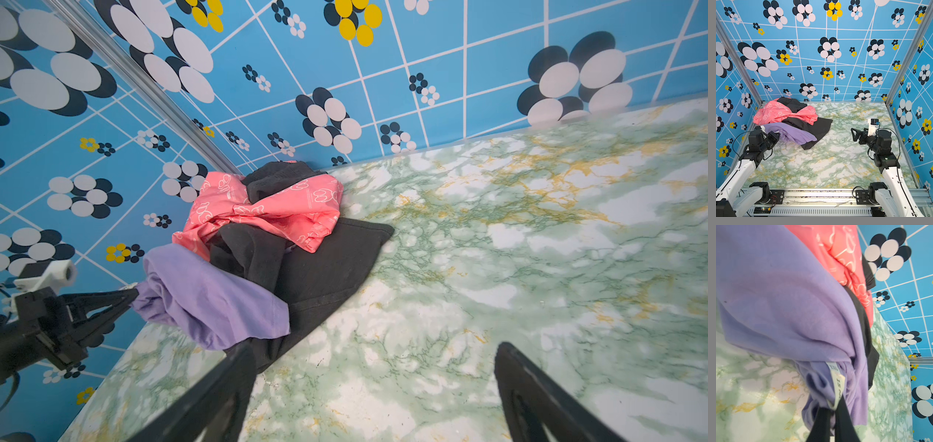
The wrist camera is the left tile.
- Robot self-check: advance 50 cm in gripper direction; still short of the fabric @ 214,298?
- no
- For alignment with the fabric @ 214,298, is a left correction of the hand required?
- yes
